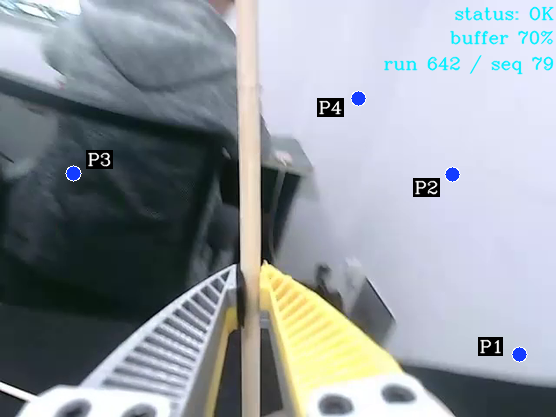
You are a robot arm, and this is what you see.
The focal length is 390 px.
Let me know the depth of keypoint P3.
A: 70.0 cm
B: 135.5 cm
A
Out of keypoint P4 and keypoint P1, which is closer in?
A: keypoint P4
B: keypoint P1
B
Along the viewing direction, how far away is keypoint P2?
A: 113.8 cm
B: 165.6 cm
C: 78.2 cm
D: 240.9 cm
A
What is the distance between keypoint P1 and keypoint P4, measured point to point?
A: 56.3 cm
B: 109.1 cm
B
